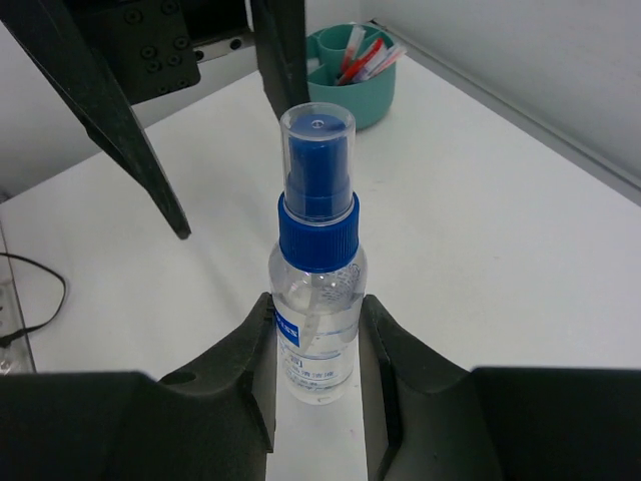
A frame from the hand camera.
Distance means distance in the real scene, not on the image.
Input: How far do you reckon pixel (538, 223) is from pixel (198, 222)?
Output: 436 mm
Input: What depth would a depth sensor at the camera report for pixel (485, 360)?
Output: 398 mm
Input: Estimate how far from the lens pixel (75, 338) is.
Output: 467 mm
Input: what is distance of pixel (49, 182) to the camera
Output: 620 mm
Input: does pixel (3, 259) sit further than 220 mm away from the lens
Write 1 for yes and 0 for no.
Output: 1
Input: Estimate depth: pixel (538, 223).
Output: 474 mm
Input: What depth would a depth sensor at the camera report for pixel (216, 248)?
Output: 512 mm
